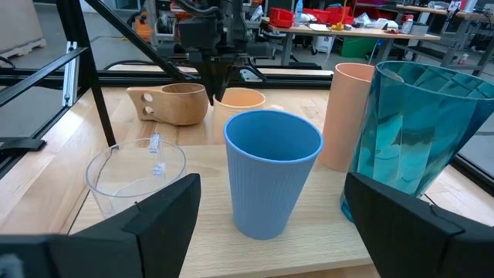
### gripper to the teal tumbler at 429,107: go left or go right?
Right, that's it.

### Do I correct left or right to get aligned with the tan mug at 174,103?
It's left for the tan mug at 174,103.

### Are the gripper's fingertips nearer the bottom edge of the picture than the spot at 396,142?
Yes.

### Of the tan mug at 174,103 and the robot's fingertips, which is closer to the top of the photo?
The tan mug at 174,103 is closer to the top edge than the robot's fingertips.

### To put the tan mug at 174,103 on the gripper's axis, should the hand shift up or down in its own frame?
In the tool frame, the vertical direction toward the tan mug at 174,103 is down.

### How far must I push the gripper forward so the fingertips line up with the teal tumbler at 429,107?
Close to 7.5cm.

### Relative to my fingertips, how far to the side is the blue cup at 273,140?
1.4cm right.

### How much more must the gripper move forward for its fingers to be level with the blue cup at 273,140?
Still 13.8cm.

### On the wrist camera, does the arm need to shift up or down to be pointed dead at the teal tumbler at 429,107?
Head up to aim at the teal tumbler at 429,107.

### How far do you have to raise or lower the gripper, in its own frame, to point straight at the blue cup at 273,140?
The up/down move of the end effector in its own frame that lines it up with the blue cup at 273,140 is 3.2cm down.

